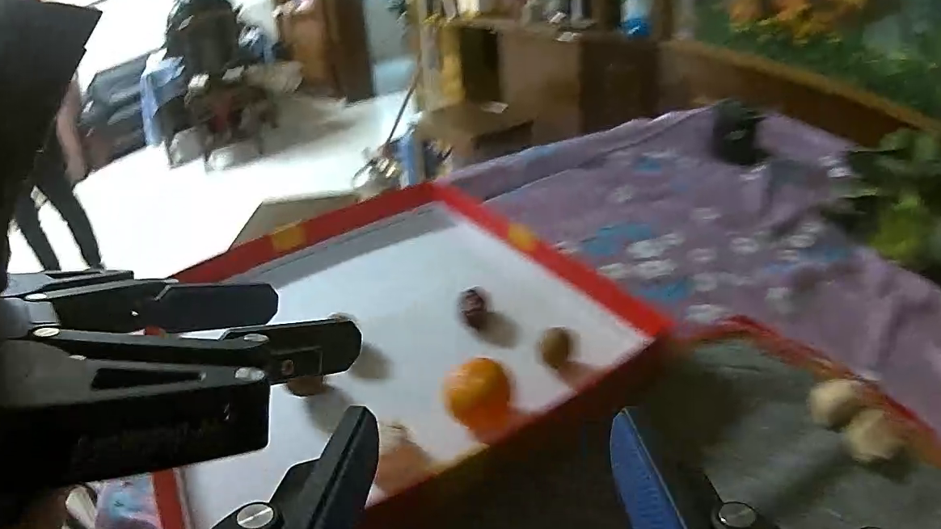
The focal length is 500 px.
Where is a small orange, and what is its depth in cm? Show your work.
Position in the image: (475, 390)
Endpoints: (448, 410), (509, 379)
Size in pixels = √((509 − 448)² + (410 − 379)²) = 68 px
Physical size ≈ 3.1 cm
Distance from the camera = focal length × physical size ÷ size in pixels = 500 × 3.1 ÷ 68 = 22.8 cm
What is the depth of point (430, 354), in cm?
27.8
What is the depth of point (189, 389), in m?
0.088
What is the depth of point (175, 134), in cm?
297.9
